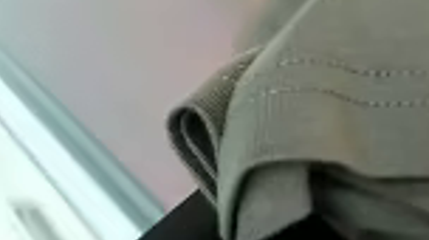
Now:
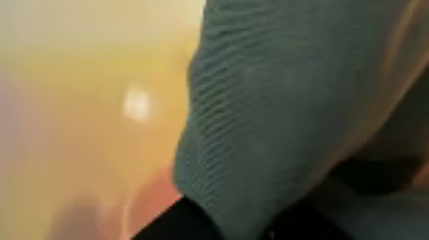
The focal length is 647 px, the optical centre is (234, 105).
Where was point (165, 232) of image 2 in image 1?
on the gripper
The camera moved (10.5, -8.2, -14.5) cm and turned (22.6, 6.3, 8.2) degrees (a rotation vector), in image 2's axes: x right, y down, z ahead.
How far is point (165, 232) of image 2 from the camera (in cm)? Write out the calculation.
In image 1: it moves with the camera, so can't triangulate
Depth ≈ 12.6 cm
